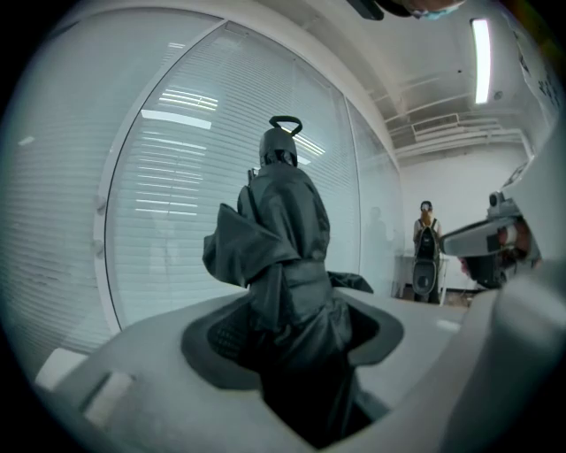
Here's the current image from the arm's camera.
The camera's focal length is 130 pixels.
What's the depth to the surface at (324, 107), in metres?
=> 0.792 m
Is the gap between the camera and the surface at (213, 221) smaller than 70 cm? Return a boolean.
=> true
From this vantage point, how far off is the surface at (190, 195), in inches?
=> 14.3 in
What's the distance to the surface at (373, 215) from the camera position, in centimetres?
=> 114.7 cm
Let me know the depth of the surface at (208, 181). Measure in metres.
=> 0.394 m
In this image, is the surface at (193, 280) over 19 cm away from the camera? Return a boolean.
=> true
